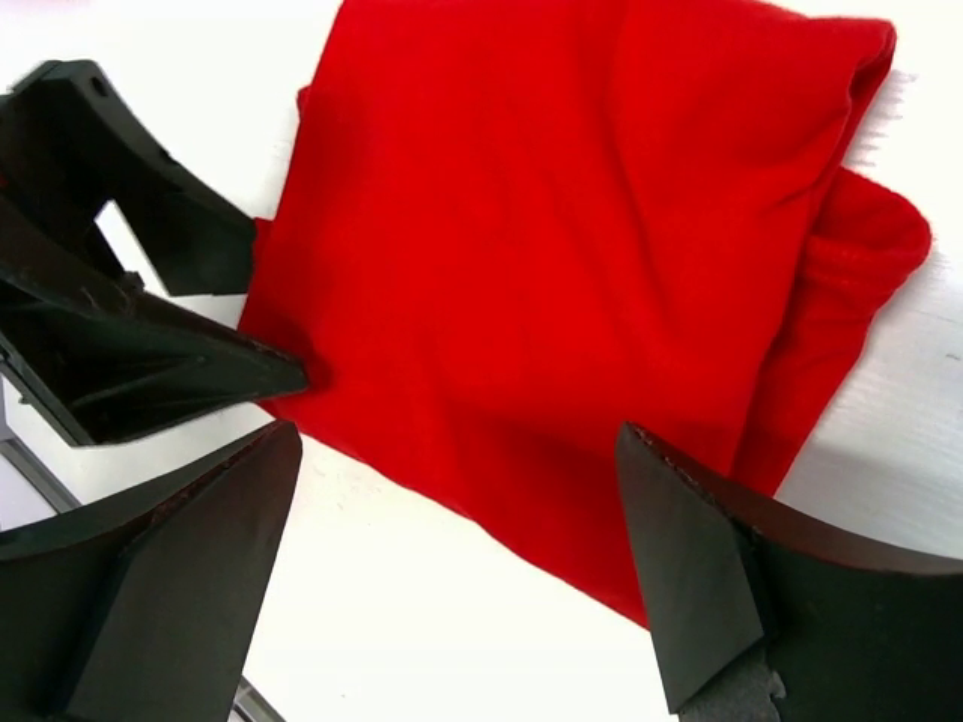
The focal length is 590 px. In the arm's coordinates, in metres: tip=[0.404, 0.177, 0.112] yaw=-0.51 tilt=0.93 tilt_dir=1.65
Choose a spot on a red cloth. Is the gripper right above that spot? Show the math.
Red cloth: at (569, 218)
Spot straight below the gripper: (576, 395)
Offset right in the image ≈ -0.004 m
Offset up in the image ≈ 0.058 m
Image right, in the arm's axes = (cos(yaw), sin(yaw)) = (cos(-0.51), sin(-0.51)) = (0.873, -0.488)
Image up, in the arm's axes = (-sin(yaw), cos(yaw)) = (0.488, 0.873)
Move = offset right × image right + offset up × image up = -0.004 × (0.873, -0.488) + 0.058 × (0.488, 0.873) = (0.025, 0.053) m
Target = tip + move = (0.404, 0.177) + (0.025, 0.053) = (0.429, 0.230) m
Length of the move = √(0.025² + 0.053²) = 0.059 m
Lined up (within 0.02 m)? 0.059 ≥ 0.02, so no
